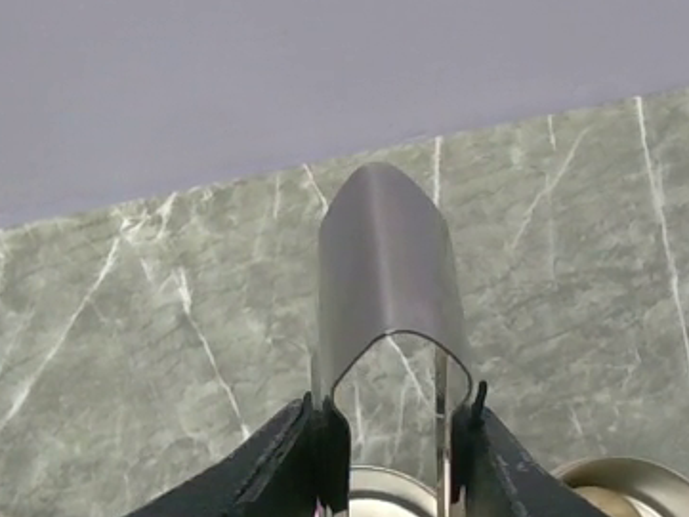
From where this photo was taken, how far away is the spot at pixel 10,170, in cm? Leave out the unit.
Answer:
46.3
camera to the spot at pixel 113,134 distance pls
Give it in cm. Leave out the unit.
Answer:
45.6
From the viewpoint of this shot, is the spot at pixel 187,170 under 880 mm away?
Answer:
yes
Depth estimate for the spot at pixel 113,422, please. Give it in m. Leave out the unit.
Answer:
0.419
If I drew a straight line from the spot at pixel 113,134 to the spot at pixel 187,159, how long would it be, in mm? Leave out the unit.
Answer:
47
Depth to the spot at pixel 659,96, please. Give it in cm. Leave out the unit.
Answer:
52.7
